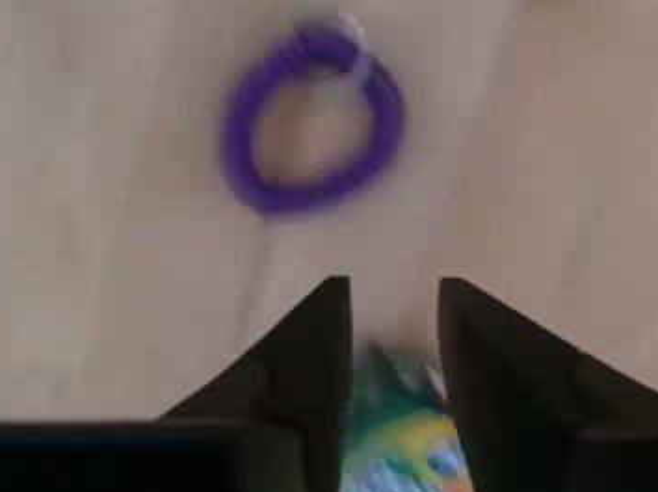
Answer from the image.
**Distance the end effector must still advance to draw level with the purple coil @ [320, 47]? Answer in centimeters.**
About 7.1 centimeters, forward only.

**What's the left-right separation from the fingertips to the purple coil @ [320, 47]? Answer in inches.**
Probably 0.6 inches left.

